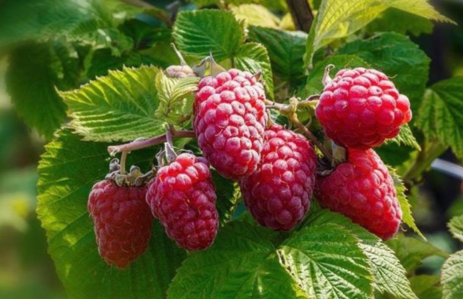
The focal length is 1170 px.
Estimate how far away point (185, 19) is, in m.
0.336
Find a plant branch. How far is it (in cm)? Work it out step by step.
Pixel: (149, 141)
Edge pixels: (108, 151), (193, 131)
Size in pixels = √((193 - 108)² + (151 - 131)²) = 87 px
Actual size ≈ 2.1 cm
Distance = focal length × actual size / size in pixels = 1170 × 2.1 / 87 = 28.2 cm
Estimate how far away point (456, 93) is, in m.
0.391
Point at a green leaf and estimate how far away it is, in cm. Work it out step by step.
Pixel: (116, 105)
Edge pixels: (70, 115), (157, 98)
Size in pixels = √((157 - 70)² + (115 - 98)²) = 89 px
Actual size ≈ 2.3 cm
Distance = focal length × actual size / size in pixels = 1170 × 2.3 / 89 = 30.2 cm
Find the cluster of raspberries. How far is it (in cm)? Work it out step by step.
Pixel: (261, 166)
Edge pixels: (93, 216), (408, 121)
Size in pixels = √((408 - 93)² + (216 - 121)²) = 329 px
Actual size ≈ 7.5 cm
Distance = focal length × actual size / size in pixels = 1170 × 7.5 / 329 = 26.7 cm
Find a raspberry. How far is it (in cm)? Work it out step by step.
Pixel: (230, 122)
Edge pixels: (228, 72), (234, 179)
Size in pixels = √((234 - 228)² + (179 - 72)²) = 107 px
Actual size ≈ 2.4 cm
Distance = focal length × actual size / size in pixels = 1170 × 2.4 / 107 = 26.2 cm
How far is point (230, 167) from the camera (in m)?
0.257
